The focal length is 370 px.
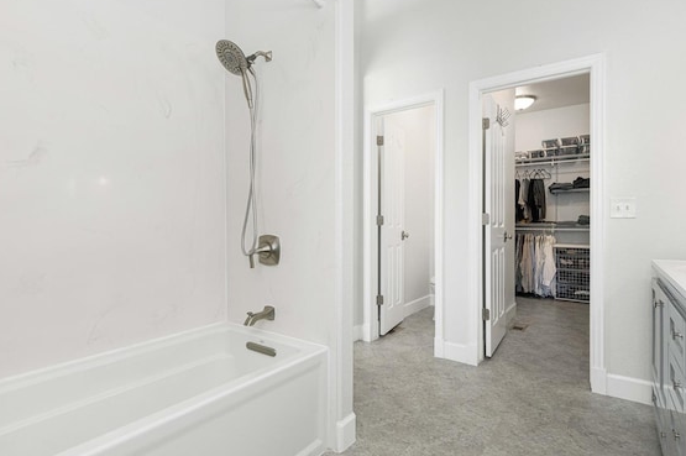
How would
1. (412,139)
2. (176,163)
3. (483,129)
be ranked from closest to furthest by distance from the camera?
1. (176,163)
2. (483,129)
3. (412,139)

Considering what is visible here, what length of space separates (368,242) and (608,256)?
1824 millimetres

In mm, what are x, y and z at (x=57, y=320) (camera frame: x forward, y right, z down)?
(1652, -1221, 397)

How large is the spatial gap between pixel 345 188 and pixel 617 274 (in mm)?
1781

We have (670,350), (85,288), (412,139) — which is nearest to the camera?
(670,350)

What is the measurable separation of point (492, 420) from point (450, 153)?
73.8 inches

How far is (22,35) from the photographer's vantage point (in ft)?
5.11

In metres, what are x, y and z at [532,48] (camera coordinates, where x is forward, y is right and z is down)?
(2.48, 1.32, -1.25)

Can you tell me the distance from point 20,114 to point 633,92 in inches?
122

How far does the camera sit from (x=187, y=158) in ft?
6.91

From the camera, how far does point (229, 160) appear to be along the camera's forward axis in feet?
7.45

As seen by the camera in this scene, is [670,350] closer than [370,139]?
Yes

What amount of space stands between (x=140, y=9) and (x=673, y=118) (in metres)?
2.95

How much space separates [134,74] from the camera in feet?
6.14

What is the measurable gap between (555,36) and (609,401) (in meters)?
2.36

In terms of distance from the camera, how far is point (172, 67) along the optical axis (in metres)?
2.02

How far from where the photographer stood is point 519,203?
5.55 metres

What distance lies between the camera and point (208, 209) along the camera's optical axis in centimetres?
221

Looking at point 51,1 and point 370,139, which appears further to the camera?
point 370,139

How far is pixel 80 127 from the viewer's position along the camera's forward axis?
171 cm

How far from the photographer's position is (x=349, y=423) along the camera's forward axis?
183cm

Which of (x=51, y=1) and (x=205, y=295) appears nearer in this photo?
(x=51, y=1)

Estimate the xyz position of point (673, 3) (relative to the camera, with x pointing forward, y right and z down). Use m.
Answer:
(1.98, 1.89, -1.29)
